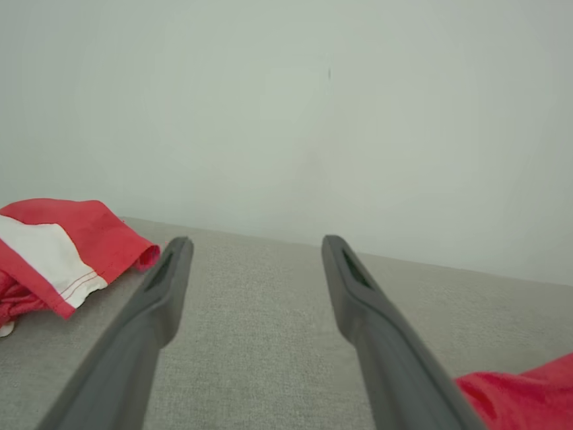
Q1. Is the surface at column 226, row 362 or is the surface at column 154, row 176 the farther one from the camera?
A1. surface at column 154, row 176

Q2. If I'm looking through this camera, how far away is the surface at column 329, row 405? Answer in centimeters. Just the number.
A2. 23.7

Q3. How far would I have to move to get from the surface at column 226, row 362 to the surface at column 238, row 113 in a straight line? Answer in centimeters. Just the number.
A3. 44.2

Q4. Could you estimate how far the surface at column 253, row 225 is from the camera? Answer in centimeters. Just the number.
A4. 67.1

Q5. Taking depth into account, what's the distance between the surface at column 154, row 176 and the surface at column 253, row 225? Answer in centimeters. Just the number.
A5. 22.1

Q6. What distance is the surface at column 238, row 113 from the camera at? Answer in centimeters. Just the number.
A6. 57.4

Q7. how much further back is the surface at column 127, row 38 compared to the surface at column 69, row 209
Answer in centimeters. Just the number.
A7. 21.8

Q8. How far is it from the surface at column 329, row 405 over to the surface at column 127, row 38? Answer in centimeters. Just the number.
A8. 57.9

